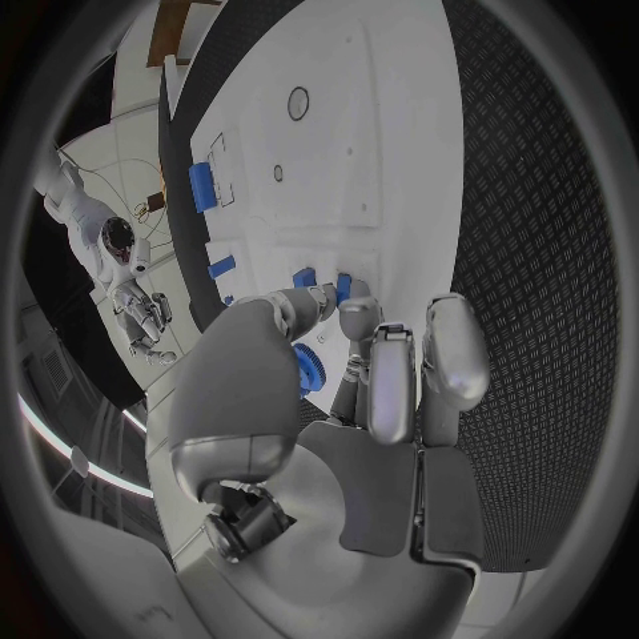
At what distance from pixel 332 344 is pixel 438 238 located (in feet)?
0.428

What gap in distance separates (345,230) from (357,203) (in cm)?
2.2

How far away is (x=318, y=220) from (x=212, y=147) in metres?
0.172

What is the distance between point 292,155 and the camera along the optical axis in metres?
0.119

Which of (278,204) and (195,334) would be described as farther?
(195,334)

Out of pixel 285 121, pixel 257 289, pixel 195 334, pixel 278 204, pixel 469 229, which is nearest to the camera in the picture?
pixel 469 229

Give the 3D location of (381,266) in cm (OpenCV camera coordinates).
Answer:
(4.2, -3.0, 12.2)

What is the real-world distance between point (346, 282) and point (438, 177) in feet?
0.275

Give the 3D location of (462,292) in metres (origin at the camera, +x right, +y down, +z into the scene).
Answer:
(0.095, -0.014, 0.099)

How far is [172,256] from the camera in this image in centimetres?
123.6

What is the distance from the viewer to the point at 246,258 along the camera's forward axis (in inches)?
8.83

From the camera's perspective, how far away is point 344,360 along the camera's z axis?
189 mm

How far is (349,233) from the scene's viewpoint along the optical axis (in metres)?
0.126

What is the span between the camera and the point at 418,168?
3.18 inches

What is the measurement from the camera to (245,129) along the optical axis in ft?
0.459

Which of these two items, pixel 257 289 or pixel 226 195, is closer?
pixel 226 195

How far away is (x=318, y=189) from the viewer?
0.120 m

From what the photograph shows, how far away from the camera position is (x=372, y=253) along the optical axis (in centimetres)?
12.0

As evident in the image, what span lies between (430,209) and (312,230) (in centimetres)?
9.3

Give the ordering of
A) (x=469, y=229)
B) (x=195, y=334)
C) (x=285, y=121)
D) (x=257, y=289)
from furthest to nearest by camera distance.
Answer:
(x=195, y=334)
(x=257, y=289)
(x=285, y=121)
(x=469, y=229)

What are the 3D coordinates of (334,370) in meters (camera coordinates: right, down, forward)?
(0.015, 0.048, 0.207)

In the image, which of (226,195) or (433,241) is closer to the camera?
(433,241)

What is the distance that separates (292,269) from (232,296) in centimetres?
17.7
